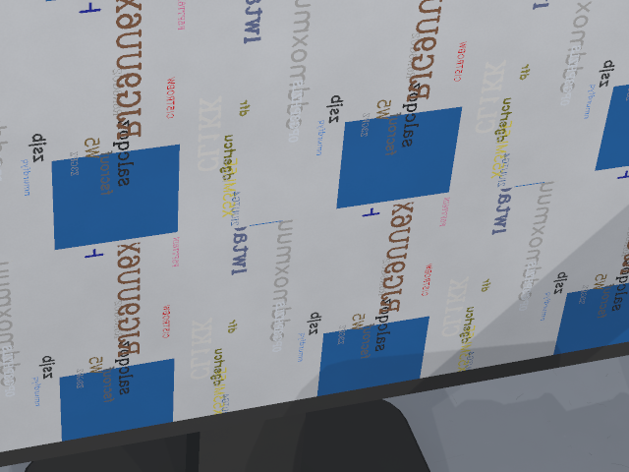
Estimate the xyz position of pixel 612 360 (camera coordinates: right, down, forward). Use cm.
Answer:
(18.0, 7.5, 105.9)

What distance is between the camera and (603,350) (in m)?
0.909

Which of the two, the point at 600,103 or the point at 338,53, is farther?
the point at 600,103

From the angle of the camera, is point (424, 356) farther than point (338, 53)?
Yes

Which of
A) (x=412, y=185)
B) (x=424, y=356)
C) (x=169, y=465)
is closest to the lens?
(x=412, y=185)

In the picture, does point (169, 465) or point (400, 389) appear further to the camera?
point (169, 465)

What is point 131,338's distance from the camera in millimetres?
800

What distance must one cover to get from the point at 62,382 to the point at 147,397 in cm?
4.5

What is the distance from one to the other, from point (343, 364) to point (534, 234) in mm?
112

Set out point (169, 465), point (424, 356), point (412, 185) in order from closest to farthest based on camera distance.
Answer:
point (412, 185) < point (424, 356) < point (169, 465)

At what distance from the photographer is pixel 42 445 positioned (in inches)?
32.65

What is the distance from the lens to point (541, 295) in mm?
865

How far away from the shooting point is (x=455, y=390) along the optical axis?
1031mm

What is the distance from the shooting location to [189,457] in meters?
0.910

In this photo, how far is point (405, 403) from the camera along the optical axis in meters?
1.020

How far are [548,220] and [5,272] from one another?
10.13 inches

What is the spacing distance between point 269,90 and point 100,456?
1.017 feet

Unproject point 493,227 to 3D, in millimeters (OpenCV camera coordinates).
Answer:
(84, -4, 823)

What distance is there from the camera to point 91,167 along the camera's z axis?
2.386 ft

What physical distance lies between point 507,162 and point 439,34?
87 mm

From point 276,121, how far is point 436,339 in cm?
17.5

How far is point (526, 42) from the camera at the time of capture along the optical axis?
75.4 centimetres

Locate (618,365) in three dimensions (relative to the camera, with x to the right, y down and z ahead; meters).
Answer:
(0.183, 0.078, 1.057)
